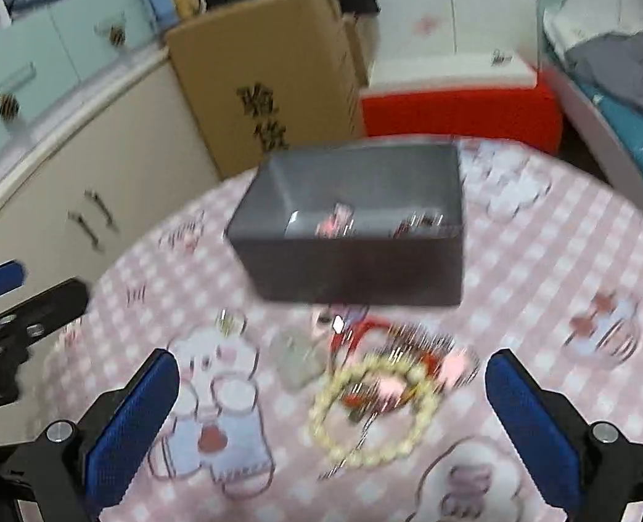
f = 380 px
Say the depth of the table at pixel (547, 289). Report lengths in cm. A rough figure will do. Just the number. 22
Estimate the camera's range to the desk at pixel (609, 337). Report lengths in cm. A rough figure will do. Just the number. 18
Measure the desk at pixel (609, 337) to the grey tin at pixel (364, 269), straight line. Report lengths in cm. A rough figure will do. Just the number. 16
